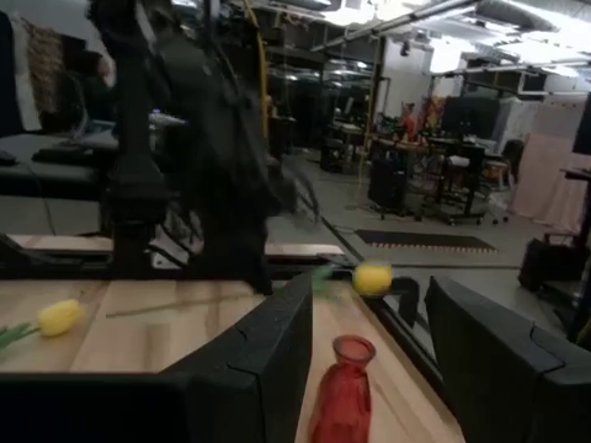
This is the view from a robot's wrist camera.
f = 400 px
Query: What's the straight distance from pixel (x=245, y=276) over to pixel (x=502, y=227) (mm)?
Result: Measured point to point, pixel (x=245, y=276) and pixel (x=502, y=227) are 4670 mm apart.
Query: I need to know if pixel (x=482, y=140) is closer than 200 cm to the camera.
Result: No
